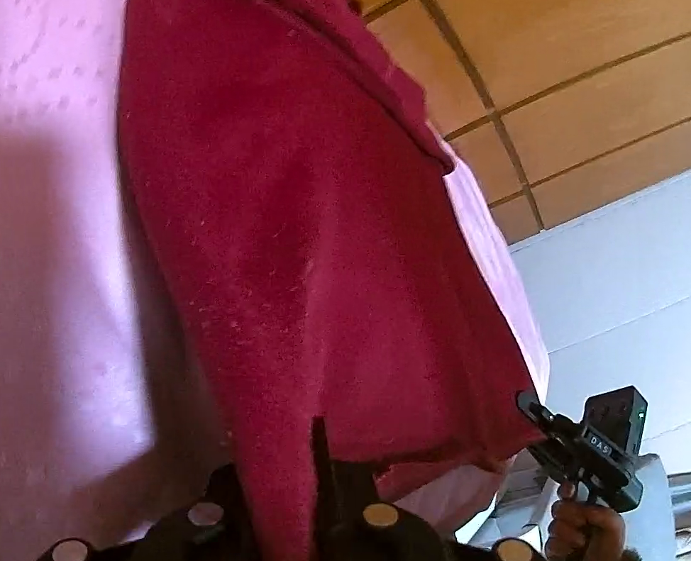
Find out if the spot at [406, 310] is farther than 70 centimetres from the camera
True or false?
false
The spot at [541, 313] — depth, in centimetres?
It's roughly 148.8 centimetres from the lens.
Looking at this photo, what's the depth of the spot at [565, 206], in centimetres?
133.3 centimetres.
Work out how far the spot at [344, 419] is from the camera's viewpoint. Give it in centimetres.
Depth: 18.8 centimetres.
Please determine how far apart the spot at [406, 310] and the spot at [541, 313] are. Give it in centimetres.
139.1 centimetres or so.
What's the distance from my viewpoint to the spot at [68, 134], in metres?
Roughly 0.125 metres from the viewpoint.
